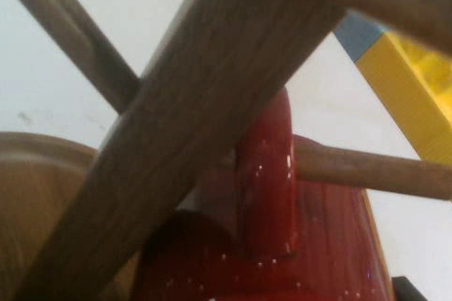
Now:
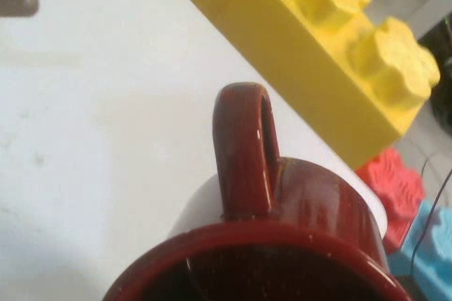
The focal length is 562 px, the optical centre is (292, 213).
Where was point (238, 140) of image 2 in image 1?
moved
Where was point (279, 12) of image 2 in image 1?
out of view
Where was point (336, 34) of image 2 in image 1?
out of view
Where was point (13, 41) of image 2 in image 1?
hidden
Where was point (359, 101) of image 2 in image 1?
out of view
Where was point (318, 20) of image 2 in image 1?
out of view
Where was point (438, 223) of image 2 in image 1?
out of view
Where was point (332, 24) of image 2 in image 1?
out of view
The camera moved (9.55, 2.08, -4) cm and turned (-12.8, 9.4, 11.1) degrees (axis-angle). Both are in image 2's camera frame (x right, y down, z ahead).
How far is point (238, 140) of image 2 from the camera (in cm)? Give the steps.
Match in image 1: it moved, so can't triangulate
Depth by eye ≈ 13.1 cm
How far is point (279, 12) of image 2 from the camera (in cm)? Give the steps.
Match in image 1: out of view, so can't triangulate
Depth by eye ≈ 76.5 cm
